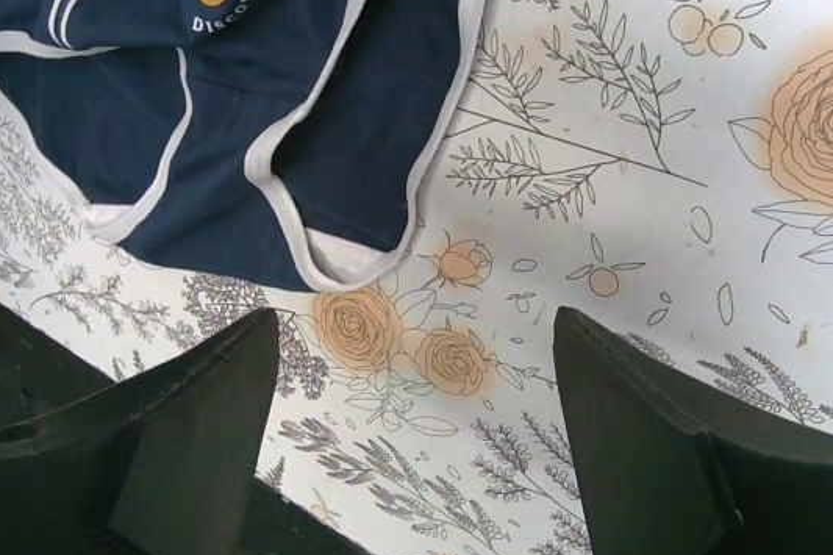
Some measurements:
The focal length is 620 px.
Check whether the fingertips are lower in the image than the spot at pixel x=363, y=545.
No.
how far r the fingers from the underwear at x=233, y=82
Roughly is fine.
About 13 centimetres.
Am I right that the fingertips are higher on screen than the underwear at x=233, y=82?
No.
